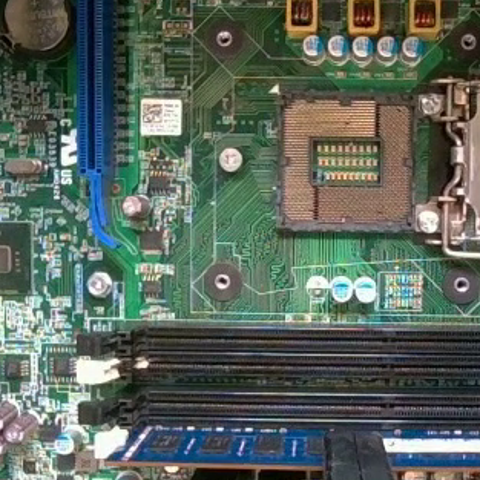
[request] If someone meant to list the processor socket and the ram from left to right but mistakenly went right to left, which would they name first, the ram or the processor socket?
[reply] the processor socket
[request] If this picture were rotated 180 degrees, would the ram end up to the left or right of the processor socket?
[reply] right
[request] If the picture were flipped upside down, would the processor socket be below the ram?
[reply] yes
